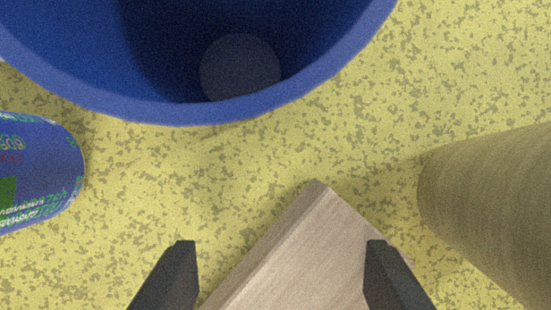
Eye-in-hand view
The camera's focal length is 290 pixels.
Q1. How far is the cup at (184, 49) from me, looking through this camera?
A1. Approximately 12.4 cm.

Q2. the depth at pixel (55, 219)?
A2. Approximately 14.9 cm.

Q3. What's the camera's distance to the block at (302, 263)?
A3. Approximately 12.1 cm.

